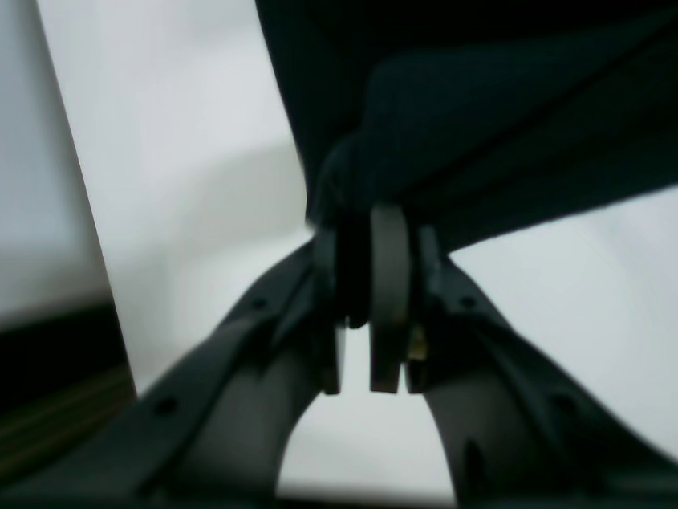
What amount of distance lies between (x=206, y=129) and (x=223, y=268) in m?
0.097

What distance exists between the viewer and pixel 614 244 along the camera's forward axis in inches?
7.72

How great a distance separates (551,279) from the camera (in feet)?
0.699

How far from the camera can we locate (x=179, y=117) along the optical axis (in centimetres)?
31.8

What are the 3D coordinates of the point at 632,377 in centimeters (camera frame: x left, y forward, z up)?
(-14.3, 20.1, -6.0)

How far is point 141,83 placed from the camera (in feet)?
1.084

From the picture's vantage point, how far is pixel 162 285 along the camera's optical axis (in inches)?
13.92

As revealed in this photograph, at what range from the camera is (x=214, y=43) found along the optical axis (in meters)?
0.291

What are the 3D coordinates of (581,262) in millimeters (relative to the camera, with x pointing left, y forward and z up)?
(-119, 205, -4)

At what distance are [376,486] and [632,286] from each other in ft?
0.672

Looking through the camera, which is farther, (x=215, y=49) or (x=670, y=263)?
(x=215, y=49)

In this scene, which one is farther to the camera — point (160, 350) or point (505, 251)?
point (160, 350)

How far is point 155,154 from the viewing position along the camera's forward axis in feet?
1.100

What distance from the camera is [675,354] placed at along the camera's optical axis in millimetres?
190

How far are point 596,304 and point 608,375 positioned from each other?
0.036 meters

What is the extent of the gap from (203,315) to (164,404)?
11.24 inches

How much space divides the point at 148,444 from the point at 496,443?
5.2 cm

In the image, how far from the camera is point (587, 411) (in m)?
0.058

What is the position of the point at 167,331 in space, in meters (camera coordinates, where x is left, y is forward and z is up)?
(0.136, 0.358, -0.062)

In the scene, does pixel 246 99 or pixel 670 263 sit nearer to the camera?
pixel 670 263

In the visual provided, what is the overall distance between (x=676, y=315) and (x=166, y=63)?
1.125 ft
